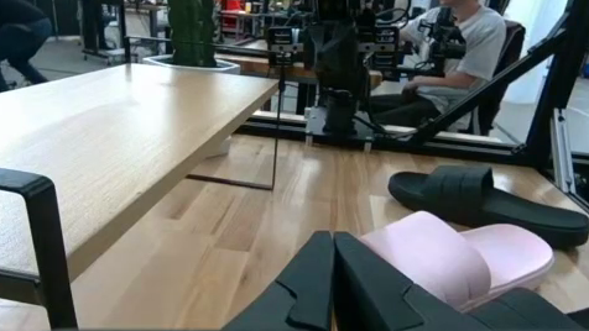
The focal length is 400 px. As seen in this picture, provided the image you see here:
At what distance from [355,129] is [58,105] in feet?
1.72

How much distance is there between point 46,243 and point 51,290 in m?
0.02

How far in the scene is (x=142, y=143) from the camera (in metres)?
0.27

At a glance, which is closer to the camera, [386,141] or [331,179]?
[331,179]

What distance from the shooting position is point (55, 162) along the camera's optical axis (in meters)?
0.23

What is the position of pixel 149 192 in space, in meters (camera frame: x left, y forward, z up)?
(0.074, 0.205, -0.014)

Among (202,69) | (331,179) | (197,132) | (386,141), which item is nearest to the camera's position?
(197,132)

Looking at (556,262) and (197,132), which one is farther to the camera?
(556,262)

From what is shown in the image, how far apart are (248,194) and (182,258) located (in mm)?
156

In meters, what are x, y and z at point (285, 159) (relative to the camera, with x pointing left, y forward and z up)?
(0.015, 0.659, 0.009)

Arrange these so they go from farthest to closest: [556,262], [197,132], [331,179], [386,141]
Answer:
[386,141] > [331,179] > [556,262] > [197,132]

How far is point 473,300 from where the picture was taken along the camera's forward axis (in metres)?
0.32

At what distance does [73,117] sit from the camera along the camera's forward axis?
0.30 m

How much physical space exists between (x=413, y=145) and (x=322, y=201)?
11.74 inches

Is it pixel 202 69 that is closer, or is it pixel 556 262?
pixel 556 262

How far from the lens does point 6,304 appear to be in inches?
12.30

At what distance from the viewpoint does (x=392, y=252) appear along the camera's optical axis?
13.47 inches

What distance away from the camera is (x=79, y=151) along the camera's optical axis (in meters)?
0.25

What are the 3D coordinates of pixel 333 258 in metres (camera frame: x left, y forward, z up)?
(-0.008, 0.086, -0.020)

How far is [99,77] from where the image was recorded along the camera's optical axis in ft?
1.42

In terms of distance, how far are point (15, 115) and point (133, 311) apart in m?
0.17

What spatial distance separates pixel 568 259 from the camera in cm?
44.3

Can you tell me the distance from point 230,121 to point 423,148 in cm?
50.2
